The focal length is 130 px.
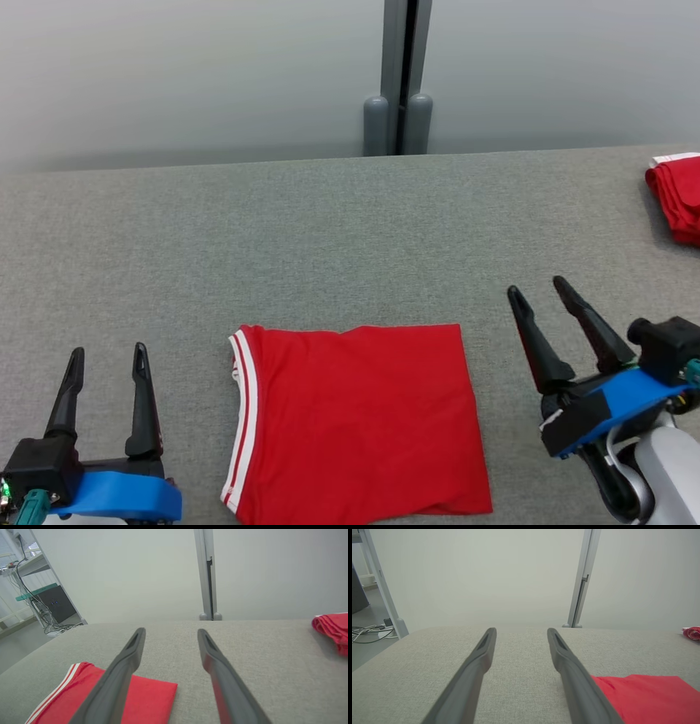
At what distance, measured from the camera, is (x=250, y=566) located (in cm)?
51.1

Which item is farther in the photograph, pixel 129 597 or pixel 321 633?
pixel 129 597

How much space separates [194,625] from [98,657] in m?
0.271

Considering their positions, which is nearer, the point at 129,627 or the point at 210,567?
the point at 129,627

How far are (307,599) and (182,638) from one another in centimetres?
54.3

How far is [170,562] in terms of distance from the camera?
605 millimetres

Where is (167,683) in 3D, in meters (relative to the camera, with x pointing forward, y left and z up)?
(0.211, 0.010, -0.094)

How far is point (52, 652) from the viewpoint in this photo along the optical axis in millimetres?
417

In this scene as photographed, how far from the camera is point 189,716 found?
175 mm

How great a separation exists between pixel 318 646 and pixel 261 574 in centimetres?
37.7

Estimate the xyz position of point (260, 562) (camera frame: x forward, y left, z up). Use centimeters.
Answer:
(49.5, -32.8, 23.3)

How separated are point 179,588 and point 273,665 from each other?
0.523 metres

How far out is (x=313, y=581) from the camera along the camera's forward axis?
46.6 cm

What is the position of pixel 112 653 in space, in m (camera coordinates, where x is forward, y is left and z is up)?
(0.336, 0.156, -0.073)

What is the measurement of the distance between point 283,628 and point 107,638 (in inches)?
18.61

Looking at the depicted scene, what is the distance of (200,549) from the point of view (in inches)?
21.27

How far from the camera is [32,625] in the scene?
1.923 metres

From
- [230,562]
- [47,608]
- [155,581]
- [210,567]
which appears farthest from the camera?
[47,608]

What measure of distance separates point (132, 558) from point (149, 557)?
0.318 ft

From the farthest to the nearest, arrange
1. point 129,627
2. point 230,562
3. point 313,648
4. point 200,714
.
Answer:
point 230,562 > point 129,627 > point 313,648 > point 200,714

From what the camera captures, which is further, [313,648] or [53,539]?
[53,539]

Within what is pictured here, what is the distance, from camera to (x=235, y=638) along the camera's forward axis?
0.295m

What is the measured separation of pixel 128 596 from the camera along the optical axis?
79.6 cm
